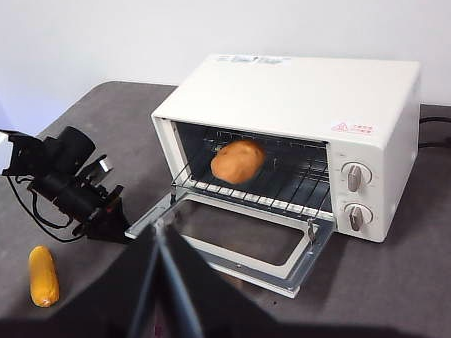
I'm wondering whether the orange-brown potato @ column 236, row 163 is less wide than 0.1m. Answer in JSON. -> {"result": true}
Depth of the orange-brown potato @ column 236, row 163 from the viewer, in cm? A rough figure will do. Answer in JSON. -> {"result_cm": 71}
